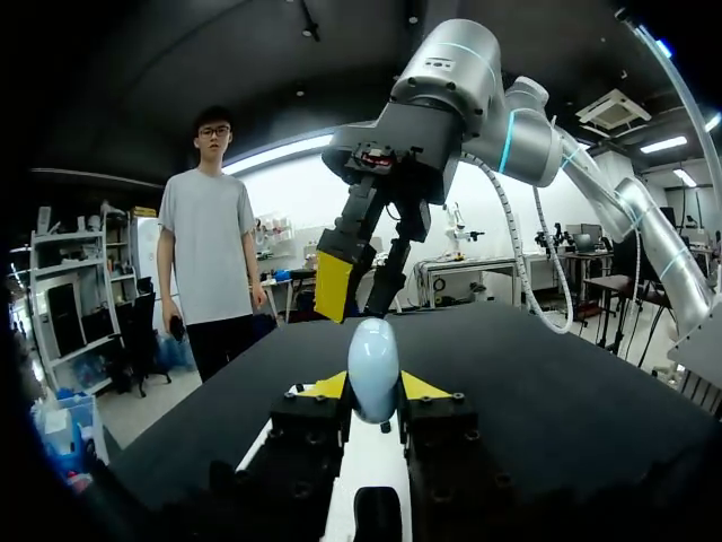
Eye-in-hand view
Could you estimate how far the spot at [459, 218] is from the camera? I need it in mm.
2626 mm.
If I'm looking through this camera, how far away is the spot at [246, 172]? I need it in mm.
3057 mm.
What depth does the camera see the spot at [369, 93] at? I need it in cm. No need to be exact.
235 cm.
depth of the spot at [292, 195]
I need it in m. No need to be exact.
3.07 m.
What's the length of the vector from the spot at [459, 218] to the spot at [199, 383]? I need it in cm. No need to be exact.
333 cm.
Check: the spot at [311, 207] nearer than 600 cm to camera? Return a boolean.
True
